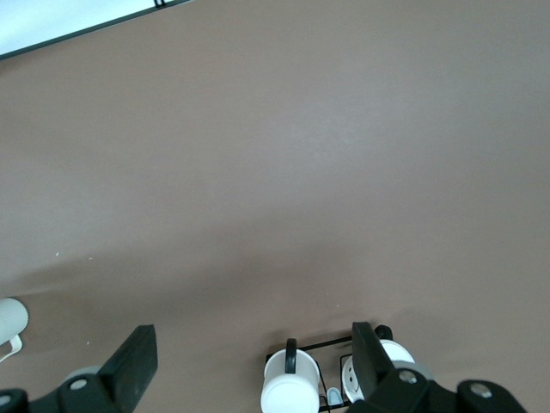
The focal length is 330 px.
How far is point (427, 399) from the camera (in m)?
0.097
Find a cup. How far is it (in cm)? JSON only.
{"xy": [290, 372], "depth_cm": 50.3}
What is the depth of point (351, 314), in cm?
62.3
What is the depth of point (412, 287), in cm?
61.0
